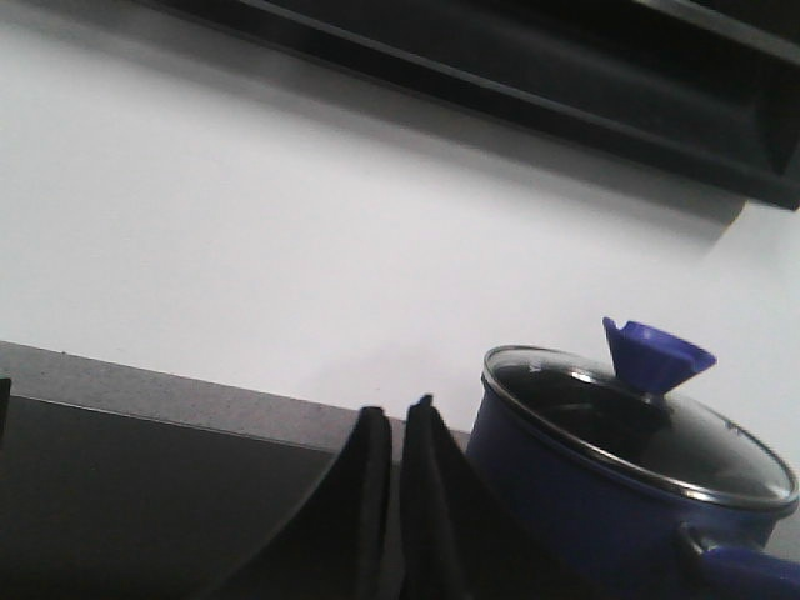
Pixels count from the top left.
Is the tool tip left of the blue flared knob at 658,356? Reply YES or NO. YES
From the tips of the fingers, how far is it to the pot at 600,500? 196 mm
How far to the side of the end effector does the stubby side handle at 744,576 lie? 137 mm right
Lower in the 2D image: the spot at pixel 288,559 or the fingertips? the spot at pixel 288,559
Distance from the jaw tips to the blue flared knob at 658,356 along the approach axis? 184 mm
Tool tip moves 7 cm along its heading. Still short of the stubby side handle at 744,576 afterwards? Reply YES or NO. YES
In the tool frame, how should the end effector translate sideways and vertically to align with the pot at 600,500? 91 mm right / 120 mm down
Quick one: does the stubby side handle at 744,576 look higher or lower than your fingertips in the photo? lower
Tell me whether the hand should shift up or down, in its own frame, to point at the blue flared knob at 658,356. down
